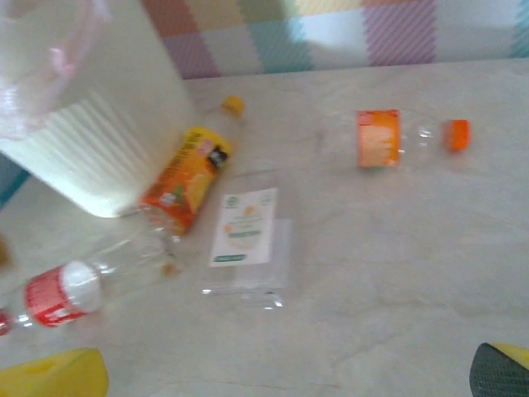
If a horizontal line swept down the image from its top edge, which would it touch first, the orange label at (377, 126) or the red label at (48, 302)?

The orange label

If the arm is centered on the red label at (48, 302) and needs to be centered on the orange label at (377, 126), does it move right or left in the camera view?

Right

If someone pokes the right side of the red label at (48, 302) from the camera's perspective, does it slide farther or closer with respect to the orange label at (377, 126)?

Farther

